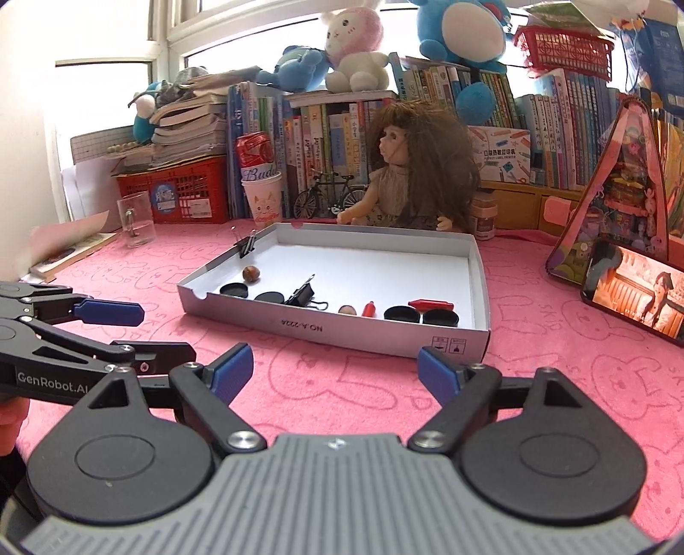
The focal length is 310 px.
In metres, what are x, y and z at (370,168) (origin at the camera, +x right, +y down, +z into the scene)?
(0.062, -0.200, 0.594)

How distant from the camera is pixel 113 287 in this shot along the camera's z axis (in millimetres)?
392

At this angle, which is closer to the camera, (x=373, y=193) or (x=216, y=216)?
(x=373, y=193)

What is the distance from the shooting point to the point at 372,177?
1.668 feet

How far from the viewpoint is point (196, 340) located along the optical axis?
278mm

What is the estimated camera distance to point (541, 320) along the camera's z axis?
0.904 ft

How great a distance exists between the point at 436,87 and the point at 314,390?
0.567 metres

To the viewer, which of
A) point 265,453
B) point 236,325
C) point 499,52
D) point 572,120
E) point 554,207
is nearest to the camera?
point 265,453

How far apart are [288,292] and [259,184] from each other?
0.288 m

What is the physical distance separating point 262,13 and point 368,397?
93.2 cm

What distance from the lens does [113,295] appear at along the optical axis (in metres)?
0.366

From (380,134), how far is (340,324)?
36.0cm

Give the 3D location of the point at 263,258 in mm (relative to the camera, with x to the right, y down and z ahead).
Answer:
(-107, -20, 450)

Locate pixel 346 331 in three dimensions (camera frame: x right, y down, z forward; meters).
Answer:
(0.007, 0.047, 0.253)

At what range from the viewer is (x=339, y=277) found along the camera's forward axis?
387mm

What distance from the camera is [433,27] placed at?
44.6 cm

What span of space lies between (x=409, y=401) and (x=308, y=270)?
0.238 metres

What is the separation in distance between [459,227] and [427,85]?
0.992 ft

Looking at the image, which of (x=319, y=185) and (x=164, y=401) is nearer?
(x=164, y=401)

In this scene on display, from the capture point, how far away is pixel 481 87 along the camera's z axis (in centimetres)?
44.7

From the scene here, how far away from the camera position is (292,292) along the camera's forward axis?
35.4 centimetres

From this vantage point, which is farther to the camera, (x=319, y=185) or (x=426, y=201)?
(x=319, y=185)

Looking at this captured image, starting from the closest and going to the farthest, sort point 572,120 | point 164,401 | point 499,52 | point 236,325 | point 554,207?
point 164,401 < point 236,325 < point 554,207 < point 572,120 < point 499,52
